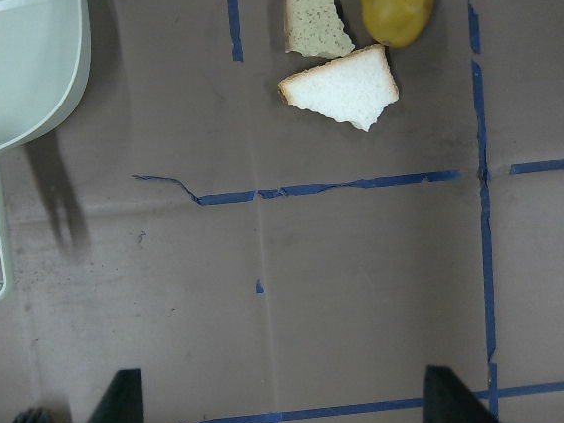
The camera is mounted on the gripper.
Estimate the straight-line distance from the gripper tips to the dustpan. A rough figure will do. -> ~442 mm
